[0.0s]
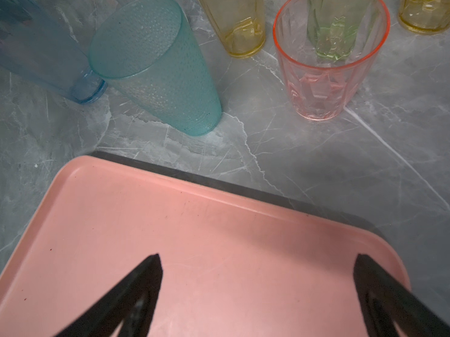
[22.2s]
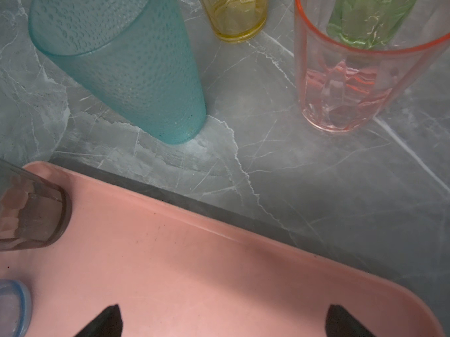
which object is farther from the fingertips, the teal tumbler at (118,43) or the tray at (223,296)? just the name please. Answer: The teal tumbler
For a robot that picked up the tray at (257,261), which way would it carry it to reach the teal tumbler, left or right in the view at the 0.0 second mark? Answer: Left
